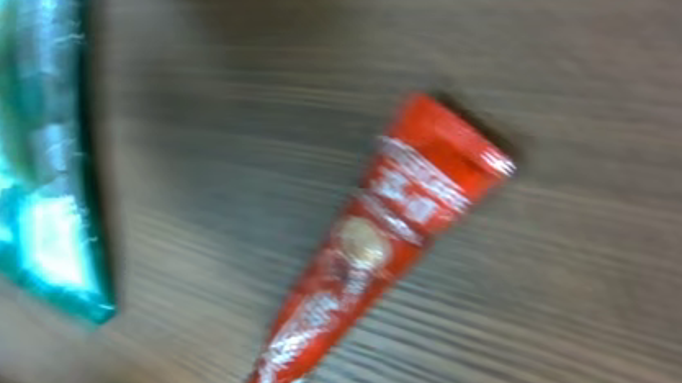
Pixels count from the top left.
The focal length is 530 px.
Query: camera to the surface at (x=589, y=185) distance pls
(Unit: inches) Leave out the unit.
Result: 5.9
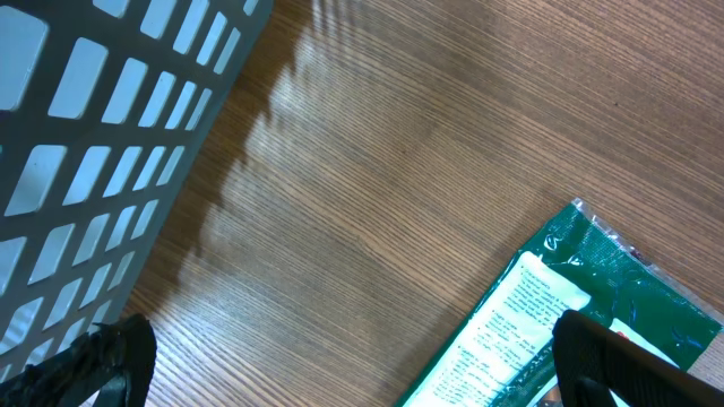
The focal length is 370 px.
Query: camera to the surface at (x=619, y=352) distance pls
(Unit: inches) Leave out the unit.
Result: 2.8
